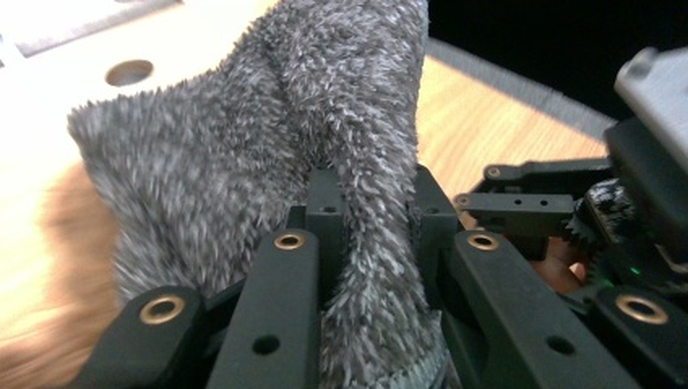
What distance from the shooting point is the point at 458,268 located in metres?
0.073

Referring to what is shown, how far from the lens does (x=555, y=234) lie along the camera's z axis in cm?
15.5

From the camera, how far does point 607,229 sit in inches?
5.21

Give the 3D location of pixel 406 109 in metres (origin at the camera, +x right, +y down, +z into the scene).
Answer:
(0.019, -0.026, 0.108)

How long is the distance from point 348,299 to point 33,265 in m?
0.255

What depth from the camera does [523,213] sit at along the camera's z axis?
15.5 centimetres

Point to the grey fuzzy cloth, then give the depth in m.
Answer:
(268, 138), 0.131 m

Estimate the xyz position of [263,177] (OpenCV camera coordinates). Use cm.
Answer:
(-2.9, -0.6, 12.7)

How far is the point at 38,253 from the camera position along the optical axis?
234 mm

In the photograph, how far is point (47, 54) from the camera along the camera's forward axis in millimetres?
363

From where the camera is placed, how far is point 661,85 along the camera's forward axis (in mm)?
114

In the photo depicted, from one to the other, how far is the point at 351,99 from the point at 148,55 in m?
0.363

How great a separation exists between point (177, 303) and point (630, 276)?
14.3 centimetres

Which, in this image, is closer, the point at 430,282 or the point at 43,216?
the point at 430,282

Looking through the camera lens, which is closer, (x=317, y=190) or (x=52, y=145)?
(x=317, y=190)

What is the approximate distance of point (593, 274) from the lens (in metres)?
0.134

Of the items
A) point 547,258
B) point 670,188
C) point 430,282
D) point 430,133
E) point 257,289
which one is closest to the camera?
point 257,289

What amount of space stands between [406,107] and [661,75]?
0.086m
